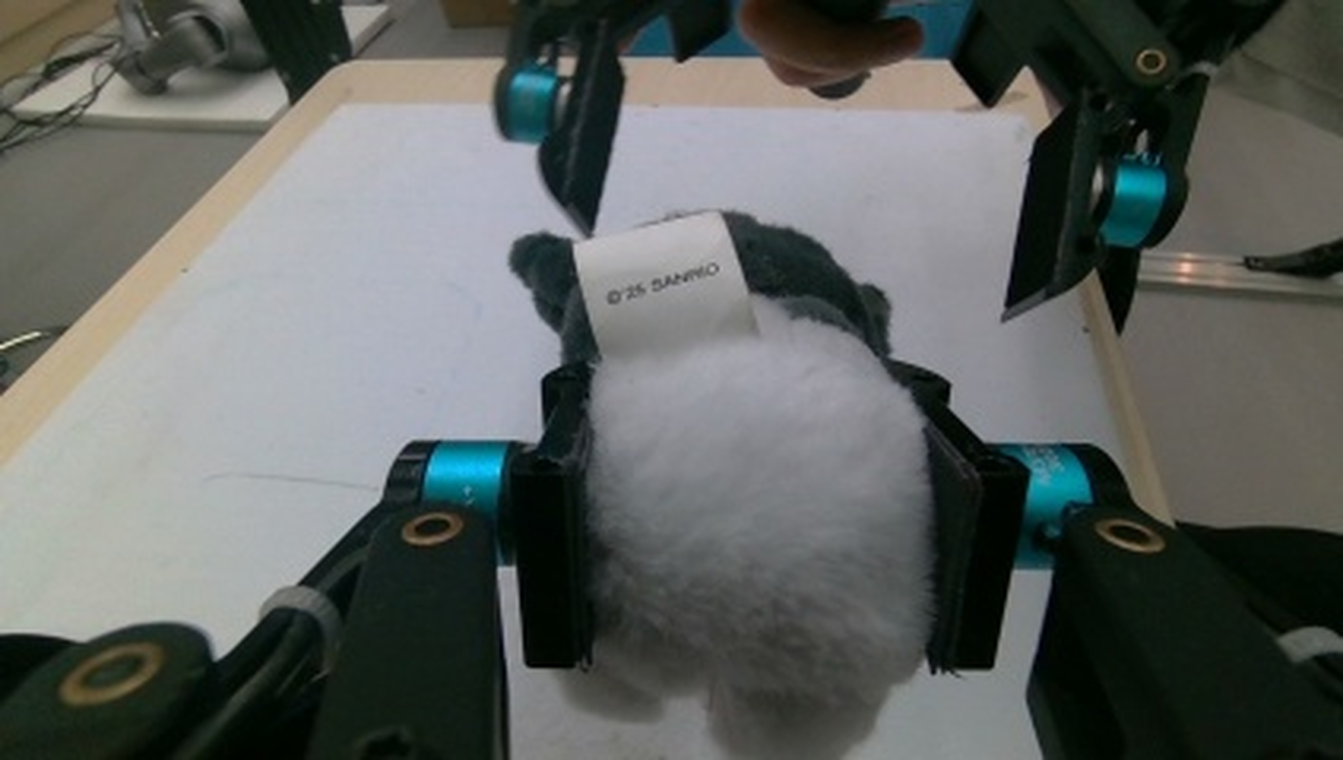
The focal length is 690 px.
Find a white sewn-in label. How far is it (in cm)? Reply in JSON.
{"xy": [660, 273], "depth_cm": 9.2}
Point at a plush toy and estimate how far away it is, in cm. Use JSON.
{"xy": [761, 492], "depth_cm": 7.9}
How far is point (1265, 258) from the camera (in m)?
1.23
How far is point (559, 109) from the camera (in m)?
0.14
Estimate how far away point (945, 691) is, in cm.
23.0
